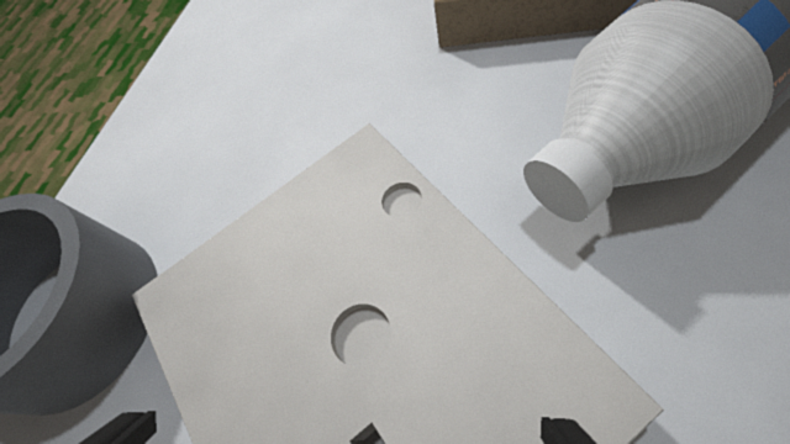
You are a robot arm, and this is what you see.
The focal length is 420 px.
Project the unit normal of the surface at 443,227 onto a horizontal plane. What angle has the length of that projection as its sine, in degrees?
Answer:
About 0 degrees
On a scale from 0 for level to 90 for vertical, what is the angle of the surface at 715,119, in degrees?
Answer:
About 59 degrees
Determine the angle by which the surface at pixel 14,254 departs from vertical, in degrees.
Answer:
About 0 degrees
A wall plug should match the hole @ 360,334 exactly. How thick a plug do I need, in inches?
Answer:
About 1 in
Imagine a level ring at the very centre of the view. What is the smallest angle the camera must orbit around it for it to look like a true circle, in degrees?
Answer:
About 29 degrees
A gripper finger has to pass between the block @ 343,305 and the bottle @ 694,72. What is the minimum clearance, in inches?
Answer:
About 1 in
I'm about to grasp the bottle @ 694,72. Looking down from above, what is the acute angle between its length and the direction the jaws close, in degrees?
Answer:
About 41 degrees
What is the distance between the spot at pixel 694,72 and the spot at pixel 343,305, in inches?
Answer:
About 6 in
